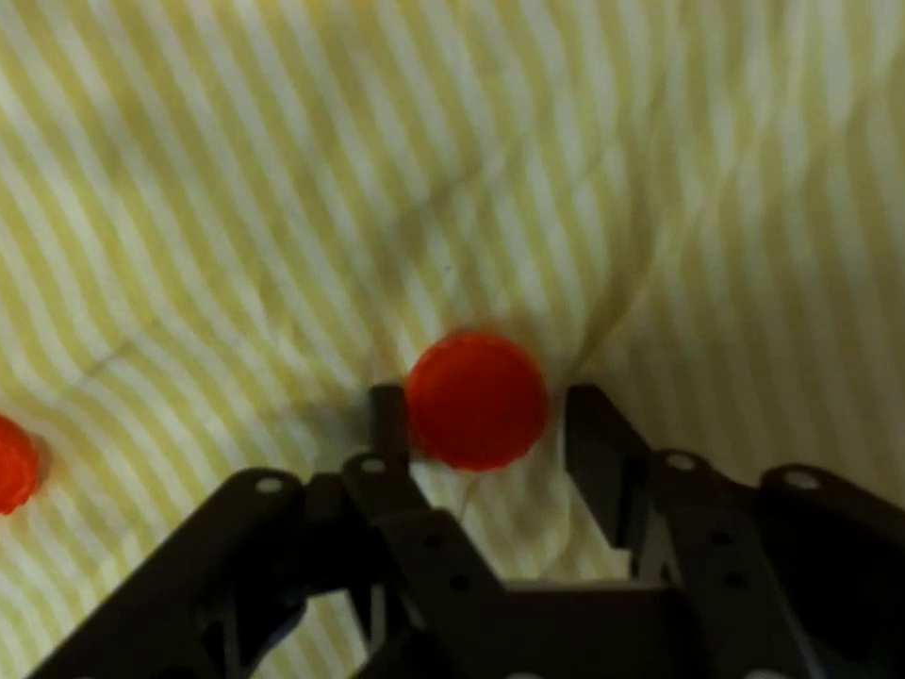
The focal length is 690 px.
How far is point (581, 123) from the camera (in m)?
0.135
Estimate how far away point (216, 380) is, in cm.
14.9
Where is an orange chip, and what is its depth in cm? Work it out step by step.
Location: (478, 401)
Edge pixels: (405, 401), (551, 401)
Apparent size = 551 - 405 = 146 px
Real size ≈ 3.2 cm
Depth = focal length · real size / apparent size = 690 · 3.2 / 146 = 15.1 cm
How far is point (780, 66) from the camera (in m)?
0.134
